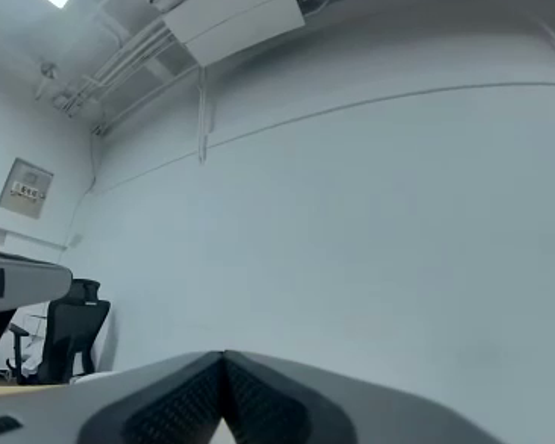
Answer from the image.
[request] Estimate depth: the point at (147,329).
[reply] Approximately 109.3cm.
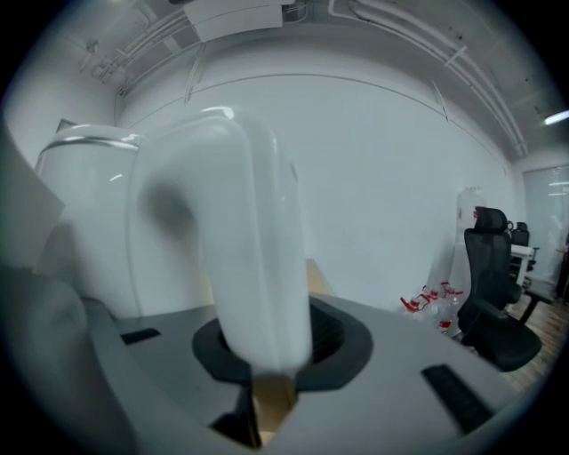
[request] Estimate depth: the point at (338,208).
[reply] Approximately 70.9cm.
